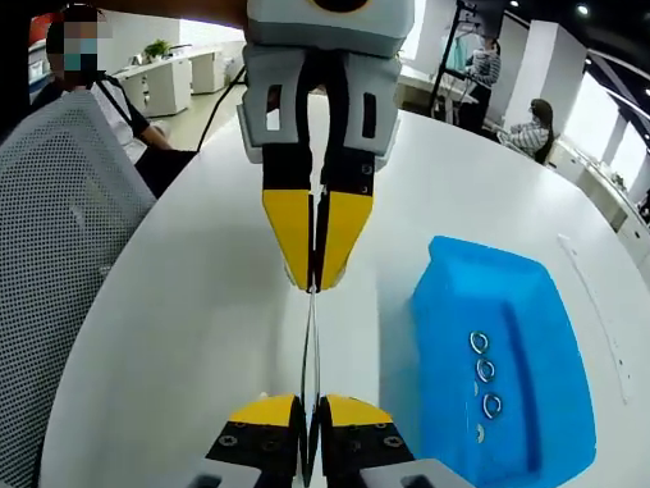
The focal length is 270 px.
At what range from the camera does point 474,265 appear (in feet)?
0.593

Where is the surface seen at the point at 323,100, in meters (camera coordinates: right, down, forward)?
(-0.001, -0.353, 0.598)

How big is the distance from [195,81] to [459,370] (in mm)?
4338

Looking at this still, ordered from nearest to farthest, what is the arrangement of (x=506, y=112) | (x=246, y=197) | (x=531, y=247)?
1. (x=246, y=197)
2. (x=531, y=247)
3. (x=506, y=112)

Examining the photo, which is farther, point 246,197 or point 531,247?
point 531,247

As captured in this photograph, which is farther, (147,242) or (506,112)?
(506,112)

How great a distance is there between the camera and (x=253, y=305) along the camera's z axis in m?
0.176

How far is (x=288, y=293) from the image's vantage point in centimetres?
18.7

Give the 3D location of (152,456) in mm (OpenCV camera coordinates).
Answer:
(-94, 113, 90)

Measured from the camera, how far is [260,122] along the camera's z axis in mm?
115

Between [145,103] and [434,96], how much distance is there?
11.137ft

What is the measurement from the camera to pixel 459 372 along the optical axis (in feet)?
0.359

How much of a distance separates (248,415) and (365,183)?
0.107 metres

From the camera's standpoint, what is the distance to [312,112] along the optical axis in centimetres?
50.7

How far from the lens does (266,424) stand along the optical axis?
0.241ft

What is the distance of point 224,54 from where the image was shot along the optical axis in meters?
3.216

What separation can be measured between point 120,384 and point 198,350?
0.198ft

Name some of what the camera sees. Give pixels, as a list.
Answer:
- tweezers (317,361)
